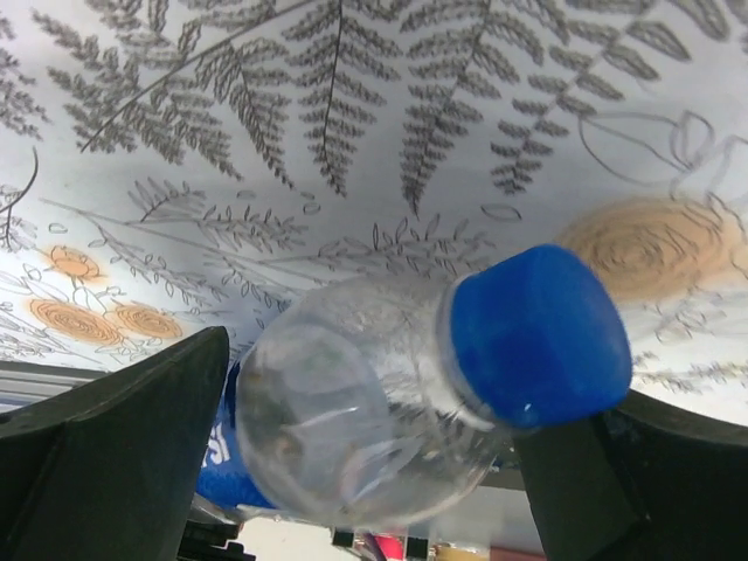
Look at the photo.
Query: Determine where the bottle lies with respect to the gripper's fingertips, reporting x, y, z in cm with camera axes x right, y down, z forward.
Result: (0.6, 0.4, -5.6)
